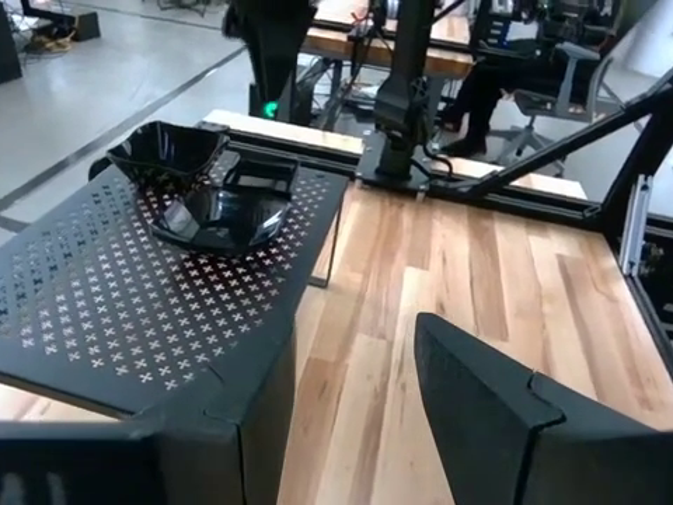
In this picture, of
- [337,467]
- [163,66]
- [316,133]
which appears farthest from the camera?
[163,66]

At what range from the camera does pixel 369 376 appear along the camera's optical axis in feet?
1.564

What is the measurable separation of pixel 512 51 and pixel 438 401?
7.324 feet

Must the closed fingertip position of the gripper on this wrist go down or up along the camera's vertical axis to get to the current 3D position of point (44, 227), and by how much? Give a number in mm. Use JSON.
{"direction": "up", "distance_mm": 40}

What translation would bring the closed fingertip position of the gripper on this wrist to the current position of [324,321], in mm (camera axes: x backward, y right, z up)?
(-422, -21, -61)

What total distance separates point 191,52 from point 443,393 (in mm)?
4769

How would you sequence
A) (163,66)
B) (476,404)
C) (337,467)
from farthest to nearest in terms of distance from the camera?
(163,66) > (337,467) > (476,404)

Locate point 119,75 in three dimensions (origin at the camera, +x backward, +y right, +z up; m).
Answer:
(-3.569, -1.733, 1.420)

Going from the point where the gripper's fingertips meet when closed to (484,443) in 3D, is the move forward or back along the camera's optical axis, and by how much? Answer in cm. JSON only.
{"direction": "back", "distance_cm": 3.7}

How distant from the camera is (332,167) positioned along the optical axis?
80.7 centimetres

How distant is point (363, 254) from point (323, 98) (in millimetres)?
2006

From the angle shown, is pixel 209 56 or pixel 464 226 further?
pixel 209 56

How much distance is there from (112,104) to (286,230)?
323.2cm

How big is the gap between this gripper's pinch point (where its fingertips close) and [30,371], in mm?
244

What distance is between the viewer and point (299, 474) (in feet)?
1.262

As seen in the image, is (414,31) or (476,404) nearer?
(476,404)

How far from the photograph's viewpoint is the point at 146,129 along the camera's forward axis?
44.7 centimetres

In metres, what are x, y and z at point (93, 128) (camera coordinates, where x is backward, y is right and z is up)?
(-2.776, -1.518, 0.775)

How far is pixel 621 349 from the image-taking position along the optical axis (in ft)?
1.816

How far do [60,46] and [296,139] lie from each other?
13.482 feet

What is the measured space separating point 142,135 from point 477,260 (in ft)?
1.545

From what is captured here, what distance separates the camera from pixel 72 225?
0.369 m

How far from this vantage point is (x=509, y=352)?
52.7 centimetres

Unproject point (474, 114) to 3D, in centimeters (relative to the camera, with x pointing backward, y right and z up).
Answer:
(-260.3, 78.4, 78.5)

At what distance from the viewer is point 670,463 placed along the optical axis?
40mm

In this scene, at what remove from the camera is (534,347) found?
21.27 inches
